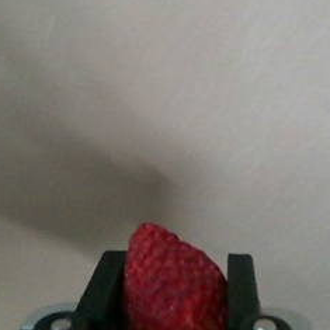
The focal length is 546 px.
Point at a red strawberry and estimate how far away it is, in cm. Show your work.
Pixel: (174, 308)
Opposite edges: (123, 300), (232, 300)
Size in pixels = 232 - 123 = 109 px
Physical size ~ 2.8 cm
Distance = focal length * physical size / size in pixels = 546 * 2.8 / 109 = 14.0 cm
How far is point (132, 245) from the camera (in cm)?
14.7
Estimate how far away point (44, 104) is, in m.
0.17
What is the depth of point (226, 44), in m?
0.17
